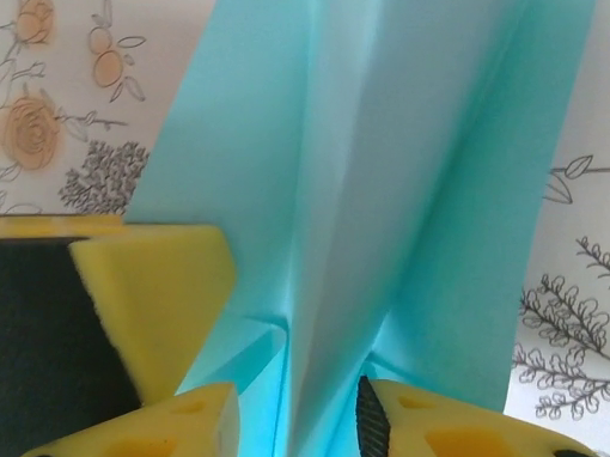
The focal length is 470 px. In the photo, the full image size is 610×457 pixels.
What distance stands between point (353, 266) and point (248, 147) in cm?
4.7

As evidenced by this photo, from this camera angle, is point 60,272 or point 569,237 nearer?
point 60,272

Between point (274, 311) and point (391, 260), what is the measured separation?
3.6 centimetres

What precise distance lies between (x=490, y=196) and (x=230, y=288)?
0.217 ft

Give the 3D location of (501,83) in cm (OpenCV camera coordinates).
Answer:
(4.6, -3.4, 10.8)

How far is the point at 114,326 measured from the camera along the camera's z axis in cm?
7.8

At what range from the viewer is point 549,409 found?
0.112m

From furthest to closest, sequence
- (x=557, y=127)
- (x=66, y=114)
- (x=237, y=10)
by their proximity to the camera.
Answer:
(x=66, y=114), (x=237, y=10), (x=557, y=127)

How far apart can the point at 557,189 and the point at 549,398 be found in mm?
50

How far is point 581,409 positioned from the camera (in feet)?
0.359

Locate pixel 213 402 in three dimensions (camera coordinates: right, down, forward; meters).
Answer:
(-0.016, 0.030, 0.079)

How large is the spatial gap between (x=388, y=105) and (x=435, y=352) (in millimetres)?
63

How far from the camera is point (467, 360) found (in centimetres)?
11.7

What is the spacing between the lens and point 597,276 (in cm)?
10.6

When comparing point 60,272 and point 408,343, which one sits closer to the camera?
point 60,272

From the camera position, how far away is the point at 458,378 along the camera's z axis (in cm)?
11.8

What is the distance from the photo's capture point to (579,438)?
0.110 m

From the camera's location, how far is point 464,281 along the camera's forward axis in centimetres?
11.6

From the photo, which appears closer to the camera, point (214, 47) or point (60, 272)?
point (60, 272)

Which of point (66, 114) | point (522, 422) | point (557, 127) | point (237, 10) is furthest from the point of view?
point (66, 114)

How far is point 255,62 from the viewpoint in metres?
0.129

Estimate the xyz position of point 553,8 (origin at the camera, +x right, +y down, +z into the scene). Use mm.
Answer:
(55, -49, 103)

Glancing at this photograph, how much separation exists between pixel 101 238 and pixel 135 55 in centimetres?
9.0
